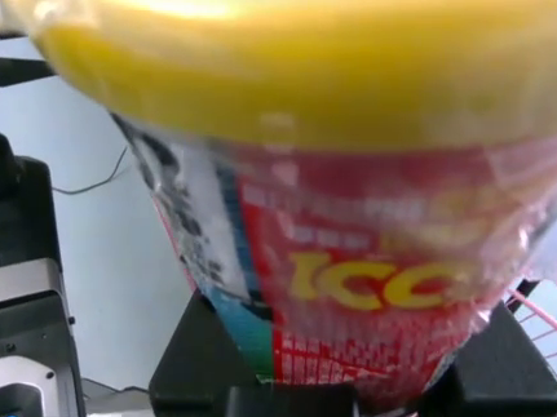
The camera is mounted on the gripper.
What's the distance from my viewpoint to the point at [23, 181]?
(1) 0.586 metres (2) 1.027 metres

(1)

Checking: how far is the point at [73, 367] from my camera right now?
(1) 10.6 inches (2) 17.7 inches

(2)

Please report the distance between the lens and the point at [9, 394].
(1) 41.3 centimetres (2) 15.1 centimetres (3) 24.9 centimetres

(1)

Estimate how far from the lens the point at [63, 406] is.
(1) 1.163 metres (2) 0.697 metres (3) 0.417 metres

(3)

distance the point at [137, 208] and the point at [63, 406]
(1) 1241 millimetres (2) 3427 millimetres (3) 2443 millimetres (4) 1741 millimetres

(1)

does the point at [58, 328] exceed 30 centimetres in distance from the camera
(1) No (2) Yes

(2)

